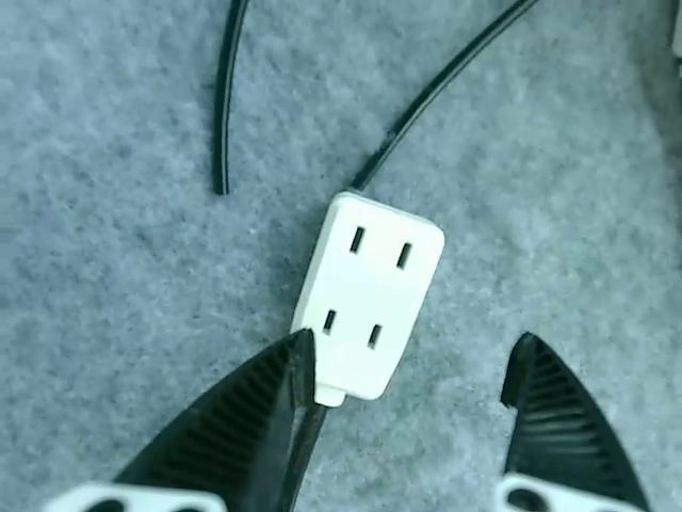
the white plug at (377, 251) real-world length ... 2 inches
